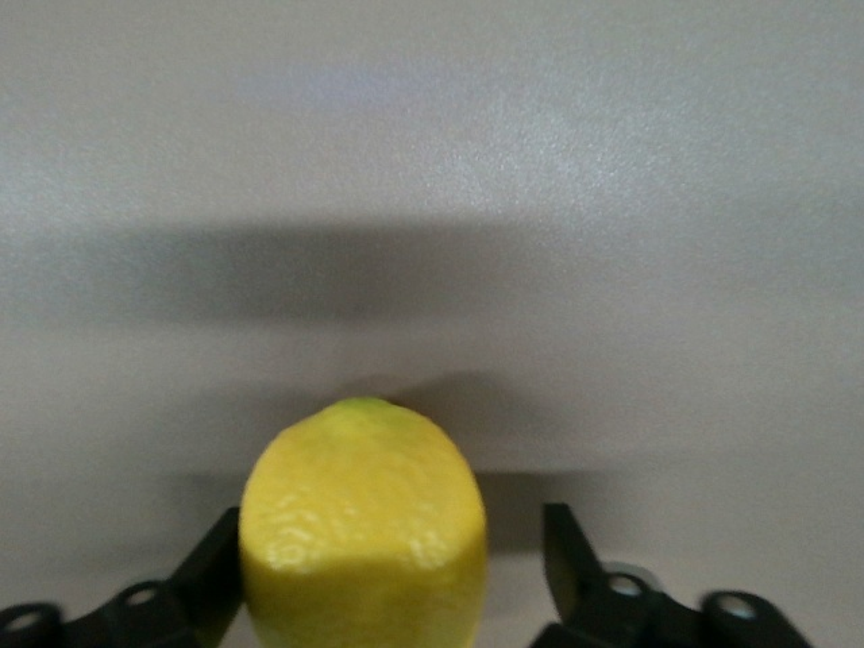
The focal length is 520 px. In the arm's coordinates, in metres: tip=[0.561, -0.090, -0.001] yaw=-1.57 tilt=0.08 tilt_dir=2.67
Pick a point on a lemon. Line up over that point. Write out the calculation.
Lemon: pixel (365, 520)
Where the gripper would land: (401, 516)
Gap right in the image: about -0.003 m
Gap up in the image: about 0.026 m
Image right, in the arm's axes = (cos(yaw), sin(yaw)) = (cos(-1.57), sin(-1.57)) = (0.001, -1.000)
Image up, in the arm's axes = (-sin(yaw), cos(yaw)) = (1.000, 0.001)
Move = gap right * image right + gap up * image up = -0.003 * (0.001, -1.000) + 0.026 * (1.000, 0.001) = (0.026, 0.003) m
Target = tip + move = (0.561, -0.090) + (0.026, 0.003) = (0.587, -0.087) m
Length of the move = sqrt(0.026^2 + 0.003^2) = 0.026 m
Lined up before moving (within 0.02 m)? 0.026 >= 0.02, so no
